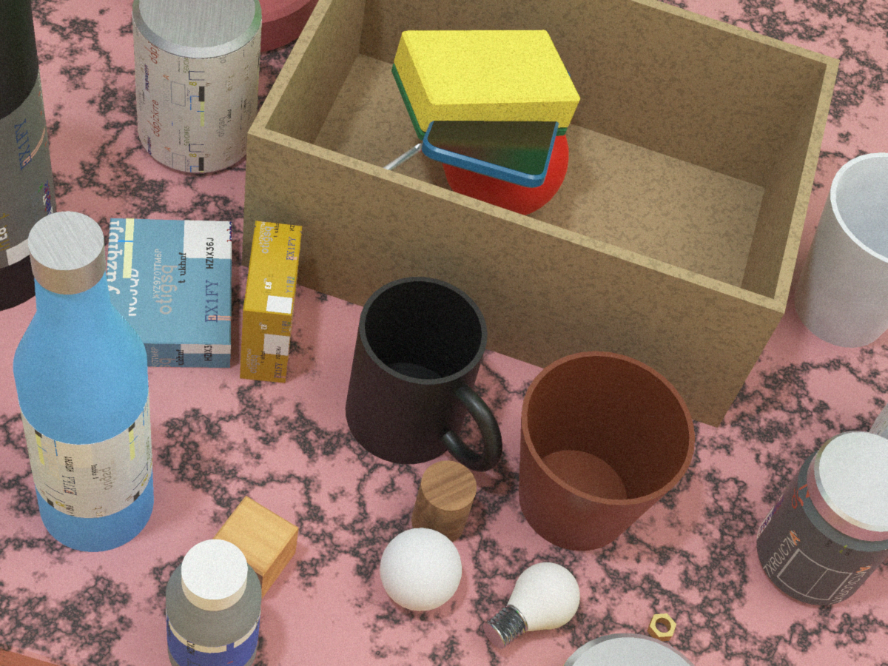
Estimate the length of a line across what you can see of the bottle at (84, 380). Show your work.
True span ≈ 5.8 cm
Opposite edges: (17, 393), (146, 369)
Apparent span = √((146 - 17)² + (393 - 369)²) = 131 px
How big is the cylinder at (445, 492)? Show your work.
True span ≈ 3.8 cm
Opposite edges: (433, 530), (456, 463)
Apparent span = √((456 - 433)² + (530 - 463)²) = 71 px
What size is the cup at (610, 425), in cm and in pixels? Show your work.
True span ≈ 10.5 cm
Opposite edges: (521, 507), (664, 377)
Apparent span = √((664 - 521)² + (507 - 377)²) = 193 px
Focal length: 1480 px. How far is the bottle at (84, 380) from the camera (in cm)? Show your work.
Distance from the camera = focal length × true span / apparent span = 1480 × 5.8 / 131 = 65.5 cm
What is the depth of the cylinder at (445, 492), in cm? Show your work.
Distance from the camera = focal length × true span / apparent span = 1480 × 3.8 / 71 = 79.2 cm
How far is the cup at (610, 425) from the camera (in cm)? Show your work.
Distance from the camera = focal length × true span / apparent span = 1480 × 10.5 / 193 = 80.5 cm
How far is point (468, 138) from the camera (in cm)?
82.1
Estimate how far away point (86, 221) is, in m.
0.608
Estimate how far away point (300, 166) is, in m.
0.800
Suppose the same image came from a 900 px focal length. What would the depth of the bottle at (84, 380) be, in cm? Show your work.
Distance from the camera = focal length × true span / apparent span = 900 × 5.8 / 131 = 39.8 cm
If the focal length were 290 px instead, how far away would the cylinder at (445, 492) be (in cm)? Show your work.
Distance from the camera = focal length × true span / apparent span = 290 × 3.8 / 71 = 15.5 cm
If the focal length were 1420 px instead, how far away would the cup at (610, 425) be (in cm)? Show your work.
Distance from the camera = focal length × true span / apparent span = 1420 × 10.5 / 193 = 77.3 cm
